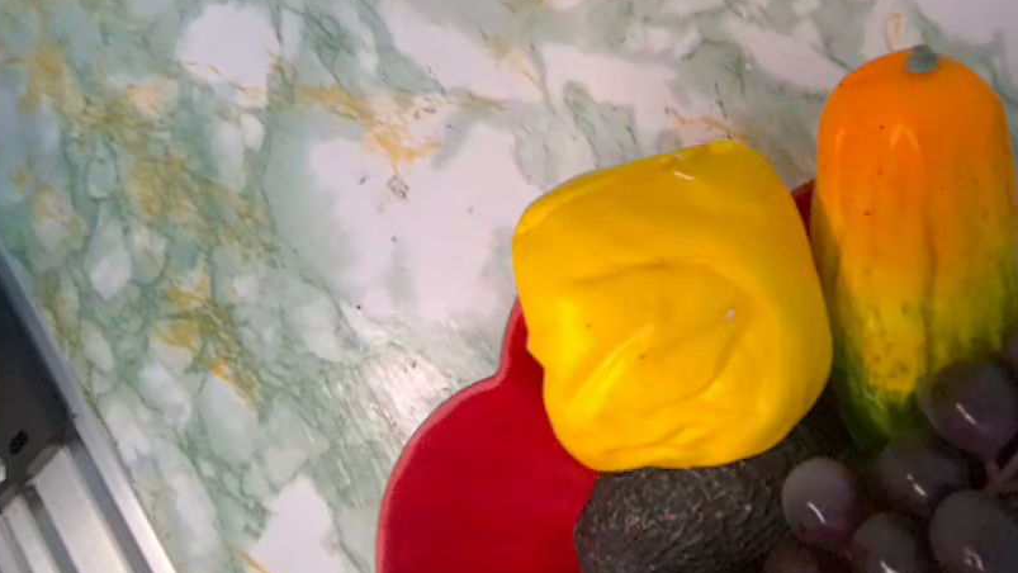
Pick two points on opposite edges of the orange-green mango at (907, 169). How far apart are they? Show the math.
True span ≈ 6.6 cm
Edges: (886, 55), (944, 369)
Apparent span = sqrt((944 - 886)^2 + (369 - 55)^2) = 319 px
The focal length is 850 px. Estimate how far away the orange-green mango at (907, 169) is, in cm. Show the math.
Distance = focal length * true span / apparent span = 850 * 6.6 / 319 = 17.6 cm
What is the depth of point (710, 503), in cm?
22.5
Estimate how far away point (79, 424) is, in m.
0.354
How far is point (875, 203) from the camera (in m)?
0.180
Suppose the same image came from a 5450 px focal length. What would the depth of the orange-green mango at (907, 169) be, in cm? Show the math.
Distance = focal length * true span / apparent span = 5450 * 6.6 / 319 = 112.8 cm
